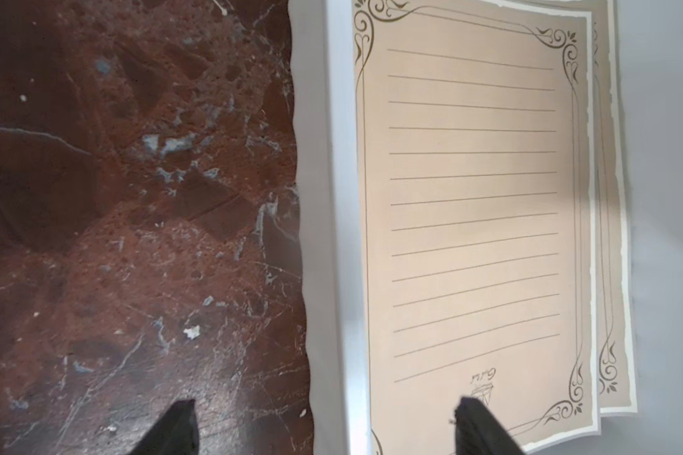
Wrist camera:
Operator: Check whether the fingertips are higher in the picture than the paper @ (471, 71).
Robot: No.
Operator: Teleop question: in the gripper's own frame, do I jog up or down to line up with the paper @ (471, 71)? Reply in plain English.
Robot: You'd move up.
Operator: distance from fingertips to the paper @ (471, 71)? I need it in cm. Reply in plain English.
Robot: Roughly 19.2 cm.
